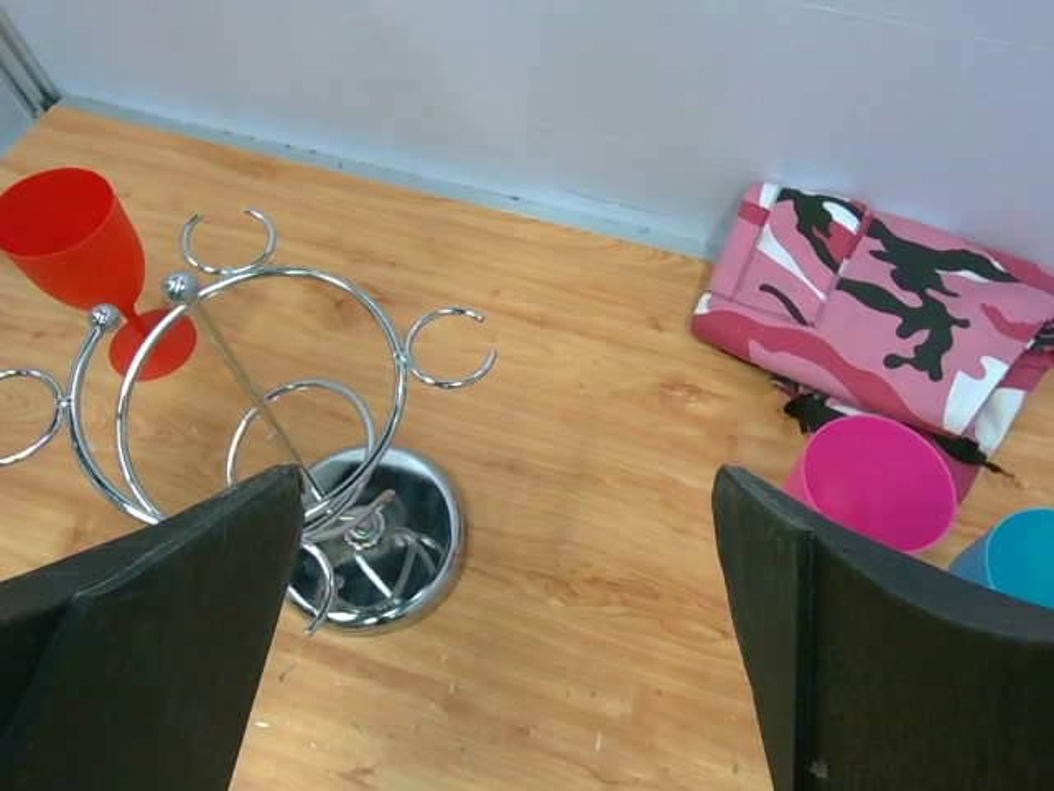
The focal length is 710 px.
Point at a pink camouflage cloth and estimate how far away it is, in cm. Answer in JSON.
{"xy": [906, 322], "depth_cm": 55.0}
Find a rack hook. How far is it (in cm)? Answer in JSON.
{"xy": [193, 221], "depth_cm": 69.3}
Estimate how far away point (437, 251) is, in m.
0.681
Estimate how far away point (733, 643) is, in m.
0.505
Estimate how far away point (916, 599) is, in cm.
7.7
